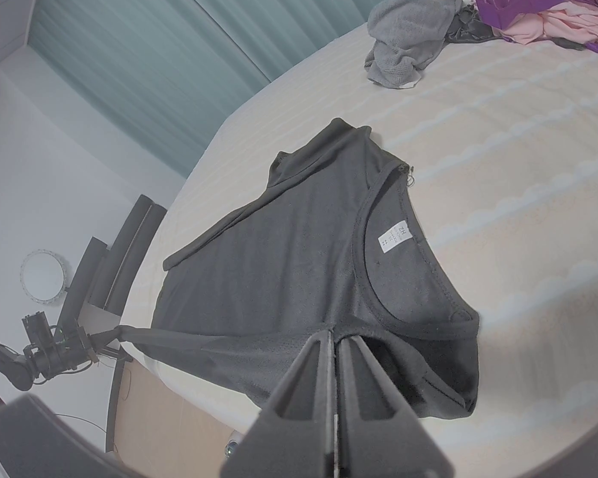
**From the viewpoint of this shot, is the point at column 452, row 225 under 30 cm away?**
yes

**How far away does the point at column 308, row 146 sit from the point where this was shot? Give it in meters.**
0.334 m

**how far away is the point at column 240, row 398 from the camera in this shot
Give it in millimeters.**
221 mm

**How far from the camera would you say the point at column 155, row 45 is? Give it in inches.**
47.7 in

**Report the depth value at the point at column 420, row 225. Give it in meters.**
0.184 m

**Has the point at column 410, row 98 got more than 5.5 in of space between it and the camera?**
yes

